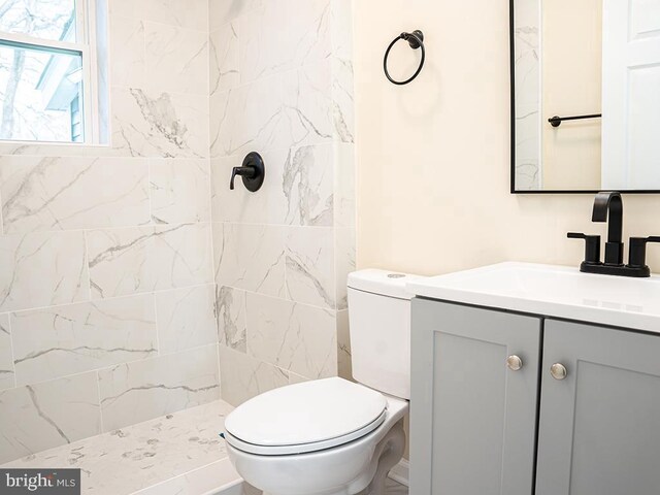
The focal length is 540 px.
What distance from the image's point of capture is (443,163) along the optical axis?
1.76 m

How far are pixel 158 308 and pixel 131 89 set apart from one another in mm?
980

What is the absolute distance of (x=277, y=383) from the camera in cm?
229

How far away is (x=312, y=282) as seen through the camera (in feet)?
6.79

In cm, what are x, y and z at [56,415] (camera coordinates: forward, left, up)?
(220, 113, -69)

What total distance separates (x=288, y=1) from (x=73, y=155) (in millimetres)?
1062

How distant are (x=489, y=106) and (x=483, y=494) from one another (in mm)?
1082

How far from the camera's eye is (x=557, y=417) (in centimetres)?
105

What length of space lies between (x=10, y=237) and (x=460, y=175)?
1.70m

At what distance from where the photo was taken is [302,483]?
4.51 ft

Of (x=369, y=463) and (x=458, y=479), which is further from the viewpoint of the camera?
(x=369, y=463)

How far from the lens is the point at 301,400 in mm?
1598

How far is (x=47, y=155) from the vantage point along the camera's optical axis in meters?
2.12

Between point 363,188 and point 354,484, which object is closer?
point 354,484

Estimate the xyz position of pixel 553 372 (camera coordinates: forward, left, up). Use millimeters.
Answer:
(1043, -435, -244)

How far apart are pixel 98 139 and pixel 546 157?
1833mm

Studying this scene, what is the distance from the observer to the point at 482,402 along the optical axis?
3.83 ft

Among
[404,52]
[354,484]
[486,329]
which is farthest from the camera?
[404,52]

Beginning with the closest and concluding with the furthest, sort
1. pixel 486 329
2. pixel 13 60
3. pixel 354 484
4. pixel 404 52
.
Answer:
pixel 486 329, pixel 354 484, pixel 404 52, pixel 13 60

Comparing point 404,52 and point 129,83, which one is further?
point 129,83

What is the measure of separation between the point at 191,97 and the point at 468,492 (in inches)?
80.8

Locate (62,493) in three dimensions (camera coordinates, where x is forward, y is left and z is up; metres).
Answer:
(1.96, 0.98, -0.90)

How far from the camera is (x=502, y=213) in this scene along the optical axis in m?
1.62
